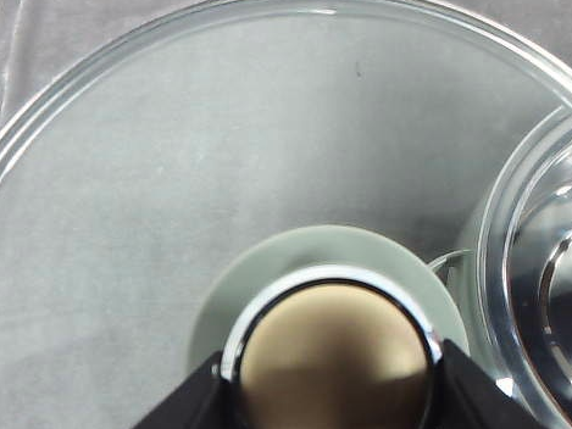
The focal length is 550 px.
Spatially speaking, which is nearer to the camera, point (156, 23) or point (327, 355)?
point (327, 355)

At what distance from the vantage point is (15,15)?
58.7 cm

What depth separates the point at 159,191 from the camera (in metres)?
0.487

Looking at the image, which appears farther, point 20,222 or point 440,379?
point 20,222

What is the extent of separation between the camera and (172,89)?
52.1 centimetres

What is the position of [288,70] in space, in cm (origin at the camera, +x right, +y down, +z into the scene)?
(0.3, -13.0, 50.5)

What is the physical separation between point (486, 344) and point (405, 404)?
0.176 metres

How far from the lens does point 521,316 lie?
0.349 metres

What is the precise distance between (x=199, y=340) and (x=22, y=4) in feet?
1.868

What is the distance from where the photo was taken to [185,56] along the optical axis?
530 mm

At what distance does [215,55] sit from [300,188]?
6.25 inches

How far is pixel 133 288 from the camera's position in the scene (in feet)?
1.513

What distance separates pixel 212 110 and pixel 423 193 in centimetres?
20.2

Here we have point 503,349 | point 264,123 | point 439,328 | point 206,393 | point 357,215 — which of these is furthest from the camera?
point 264,123

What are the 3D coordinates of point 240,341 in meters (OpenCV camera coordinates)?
(-0.009, 0.025, 0.109)

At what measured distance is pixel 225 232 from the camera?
463 millimetres

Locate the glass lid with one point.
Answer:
(182, 179)

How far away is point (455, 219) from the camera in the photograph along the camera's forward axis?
1.401ft
